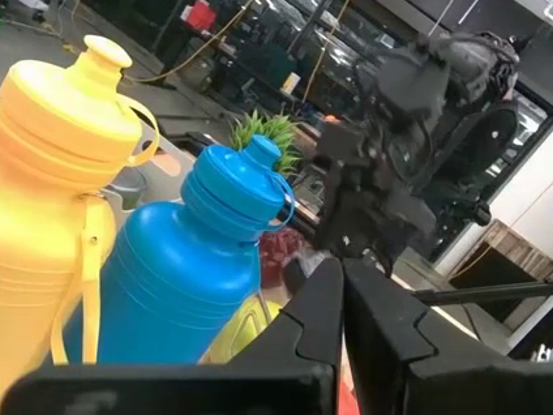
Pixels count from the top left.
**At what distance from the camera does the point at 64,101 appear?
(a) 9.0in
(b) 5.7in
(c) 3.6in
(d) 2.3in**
b

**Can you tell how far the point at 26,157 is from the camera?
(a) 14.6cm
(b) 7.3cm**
a

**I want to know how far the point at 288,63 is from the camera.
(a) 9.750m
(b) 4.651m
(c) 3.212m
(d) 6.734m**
b

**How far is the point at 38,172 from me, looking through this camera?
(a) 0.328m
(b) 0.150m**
b

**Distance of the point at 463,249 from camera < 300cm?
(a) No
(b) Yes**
a

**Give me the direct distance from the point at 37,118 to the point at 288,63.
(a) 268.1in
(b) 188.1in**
b

